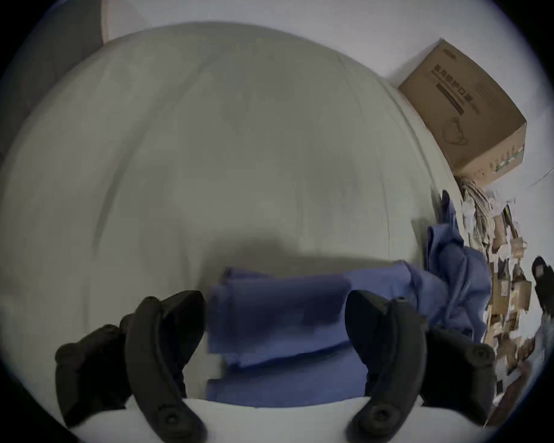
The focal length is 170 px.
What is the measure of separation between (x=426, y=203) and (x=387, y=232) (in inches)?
6.07

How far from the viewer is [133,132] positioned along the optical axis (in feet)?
0.326

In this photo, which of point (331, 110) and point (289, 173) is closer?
point (289, 173)

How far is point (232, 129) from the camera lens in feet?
0.427

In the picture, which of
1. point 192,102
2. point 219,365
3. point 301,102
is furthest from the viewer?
point 301,102

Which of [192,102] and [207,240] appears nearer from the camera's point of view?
[207,240]

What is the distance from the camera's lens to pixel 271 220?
11.5cm

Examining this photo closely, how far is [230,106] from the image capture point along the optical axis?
0.139 metres

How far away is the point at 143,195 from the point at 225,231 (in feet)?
0.204

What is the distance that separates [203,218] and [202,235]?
11 mm

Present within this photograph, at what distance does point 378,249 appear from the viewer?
14.0 cm

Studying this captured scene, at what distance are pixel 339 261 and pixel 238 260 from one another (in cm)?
7.4

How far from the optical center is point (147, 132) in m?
0.104

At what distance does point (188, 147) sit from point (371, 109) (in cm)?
33.2

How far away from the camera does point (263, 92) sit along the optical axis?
0.163 m

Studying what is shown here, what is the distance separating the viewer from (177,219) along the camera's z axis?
95mm

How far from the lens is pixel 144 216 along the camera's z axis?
8.7cm

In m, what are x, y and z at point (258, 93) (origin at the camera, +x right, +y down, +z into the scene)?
(-0.021, -0.144, 0.159)

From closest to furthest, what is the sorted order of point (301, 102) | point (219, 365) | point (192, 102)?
point (219, 365), point (192, 102), point (301, 102)

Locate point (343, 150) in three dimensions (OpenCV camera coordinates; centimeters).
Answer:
(7.2, -7.7, 16.8)

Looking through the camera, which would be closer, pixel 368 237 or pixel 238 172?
pixel 238 172

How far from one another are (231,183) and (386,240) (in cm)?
15.1

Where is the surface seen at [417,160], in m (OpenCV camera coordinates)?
(0.288, -0.123, 0.259)
